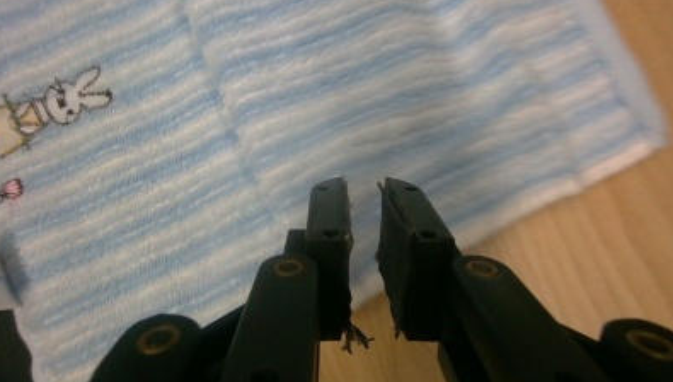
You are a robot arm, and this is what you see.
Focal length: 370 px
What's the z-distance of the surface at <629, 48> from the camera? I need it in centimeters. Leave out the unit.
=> 17.8
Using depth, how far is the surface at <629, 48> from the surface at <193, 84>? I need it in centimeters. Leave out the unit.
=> 20.4
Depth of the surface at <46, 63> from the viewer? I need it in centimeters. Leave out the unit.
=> 16.2
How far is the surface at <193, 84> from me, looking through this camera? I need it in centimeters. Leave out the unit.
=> 16.4
